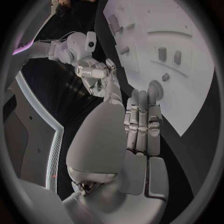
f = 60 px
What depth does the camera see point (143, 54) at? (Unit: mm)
I'd estimate 157 mm.
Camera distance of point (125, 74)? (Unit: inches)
Roughly 15.1 in.
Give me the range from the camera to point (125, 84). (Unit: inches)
The camera is 20.0 in from point (125, 84).
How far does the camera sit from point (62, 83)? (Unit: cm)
Looks like 103.9 cm.
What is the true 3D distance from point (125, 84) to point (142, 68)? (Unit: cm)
I'd say 31.3 cm.
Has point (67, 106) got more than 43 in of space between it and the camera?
Yes.
